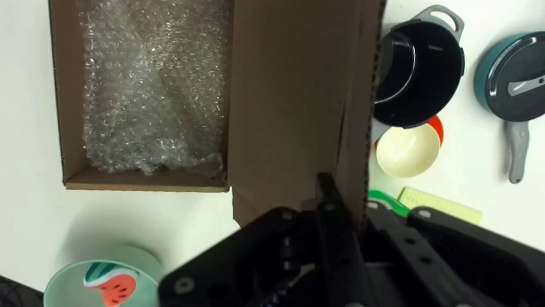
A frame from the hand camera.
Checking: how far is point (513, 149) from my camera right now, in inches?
approx. 17.2 inches
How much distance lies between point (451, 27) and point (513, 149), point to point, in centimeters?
approx. 22.4 centimeters
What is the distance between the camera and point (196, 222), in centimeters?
approx. 47.3 centimeters
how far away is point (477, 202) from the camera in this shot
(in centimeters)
approx. 48.5 centimeters
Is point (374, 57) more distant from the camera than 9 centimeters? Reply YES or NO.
YES
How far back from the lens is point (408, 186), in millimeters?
approx. 470 millimeters
